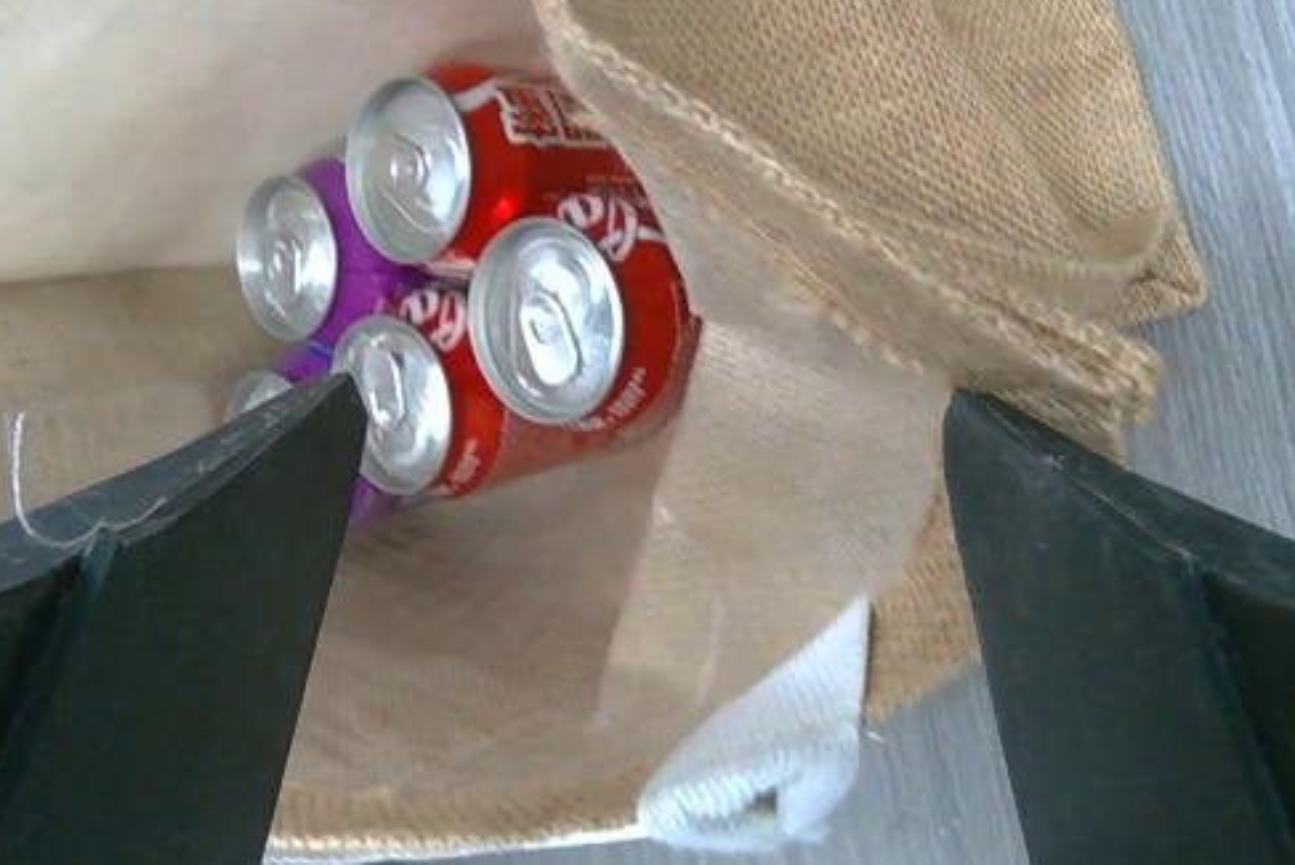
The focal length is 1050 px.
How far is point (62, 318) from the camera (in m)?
0.35
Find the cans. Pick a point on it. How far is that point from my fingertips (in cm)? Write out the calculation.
Where the fingertips would meet: pixel (652, 406), depth ≈ 14.9 cm
Cans: pixel (482, 310), depth ≈ 28.3 cm
Forward = object depth − fingertip depth = 28.3 − 14.9 = 13.4 cm
Right of the fingertips ≈ -4.8 cm
Down from the fingertips ≈ -1.1 cm
Straight-line distance = √(forward² + right² + down²) = √(13.4² + (-4.8)² + (-1.1)²) = 14.3 cm
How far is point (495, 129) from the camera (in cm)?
28.9
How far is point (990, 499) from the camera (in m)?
0.13
